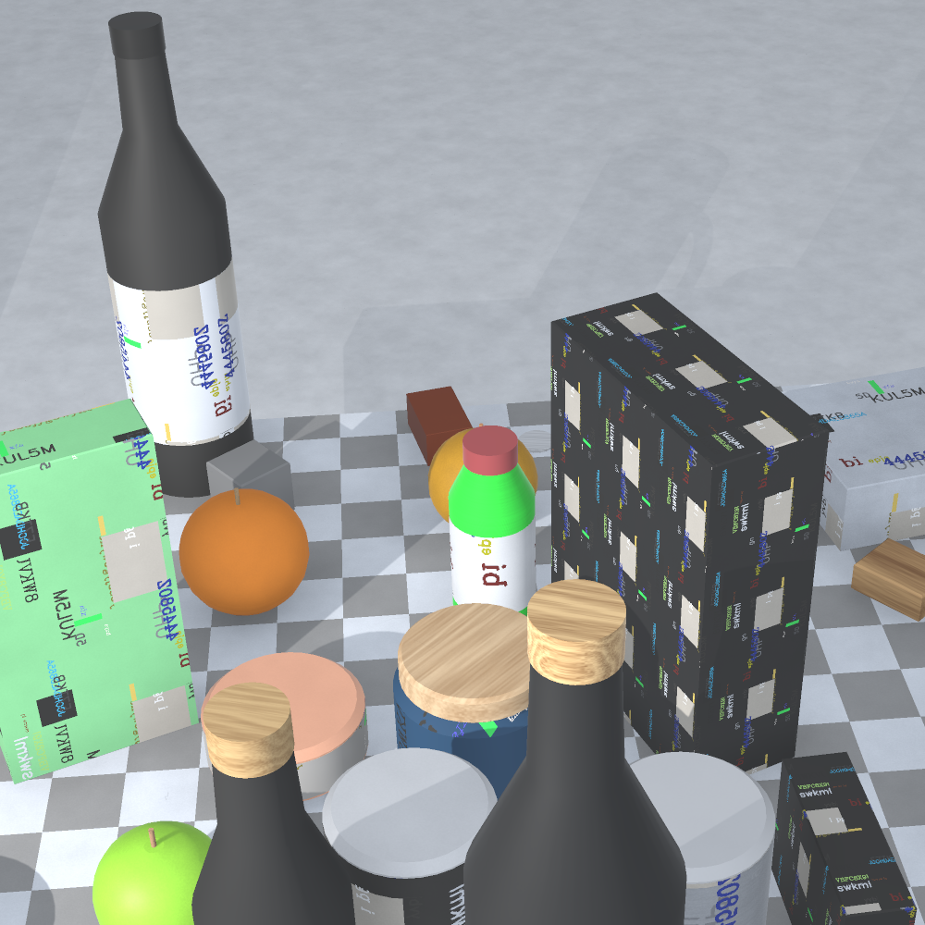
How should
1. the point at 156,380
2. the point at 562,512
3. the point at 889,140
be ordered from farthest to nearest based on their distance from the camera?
the point at 889,140
the point at 156,380
the point at 562,512

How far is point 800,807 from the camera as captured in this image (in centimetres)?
76.0

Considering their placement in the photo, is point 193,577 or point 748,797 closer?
point 748,797

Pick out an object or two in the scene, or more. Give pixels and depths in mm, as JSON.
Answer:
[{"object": "coin", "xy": [536, 440], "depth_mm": 1136}, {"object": "block", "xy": [435, 418], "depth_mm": 1120}]

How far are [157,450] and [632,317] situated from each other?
0.36 m

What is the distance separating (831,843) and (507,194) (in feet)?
7.94

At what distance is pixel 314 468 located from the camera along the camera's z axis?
3.676 ft

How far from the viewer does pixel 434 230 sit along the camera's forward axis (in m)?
2.96

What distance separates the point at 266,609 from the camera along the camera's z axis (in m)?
0.98

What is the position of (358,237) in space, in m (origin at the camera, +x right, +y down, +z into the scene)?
(-0.179, -0.388, 2.950)

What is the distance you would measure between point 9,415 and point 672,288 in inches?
41.56

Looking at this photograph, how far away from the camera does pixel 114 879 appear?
76.6 centimetres

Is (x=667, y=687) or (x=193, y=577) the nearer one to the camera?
(x=667, y=687)

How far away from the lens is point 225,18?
3871mm

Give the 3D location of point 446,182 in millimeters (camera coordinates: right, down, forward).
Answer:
(-29, -510, 3120)

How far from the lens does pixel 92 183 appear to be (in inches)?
124.60

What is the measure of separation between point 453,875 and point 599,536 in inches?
9.32

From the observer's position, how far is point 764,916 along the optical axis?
28.56 inches
